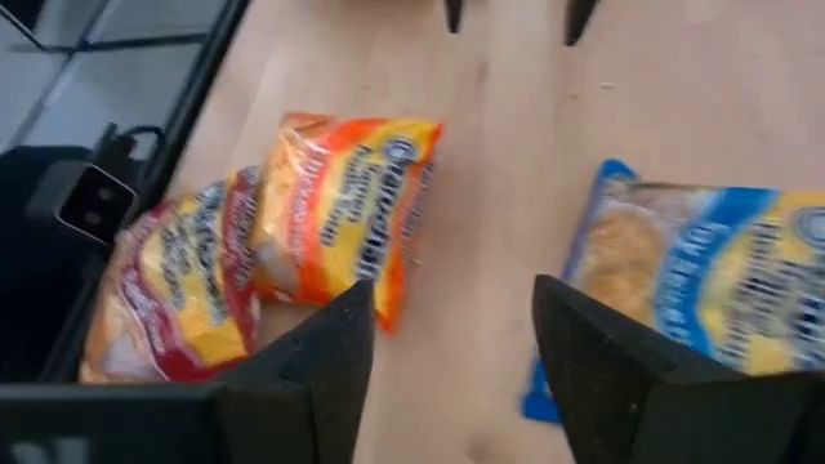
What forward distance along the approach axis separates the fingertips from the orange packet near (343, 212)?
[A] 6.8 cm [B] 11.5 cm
B
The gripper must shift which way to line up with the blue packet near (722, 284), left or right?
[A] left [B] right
B
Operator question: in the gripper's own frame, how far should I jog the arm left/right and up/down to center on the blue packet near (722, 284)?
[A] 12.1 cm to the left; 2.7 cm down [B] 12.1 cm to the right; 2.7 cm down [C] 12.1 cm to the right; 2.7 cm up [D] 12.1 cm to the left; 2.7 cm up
B
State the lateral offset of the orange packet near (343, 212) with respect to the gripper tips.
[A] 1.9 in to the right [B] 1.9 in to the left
B
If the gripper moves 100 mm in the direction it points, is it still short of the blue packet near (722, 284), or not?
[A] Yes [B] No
B
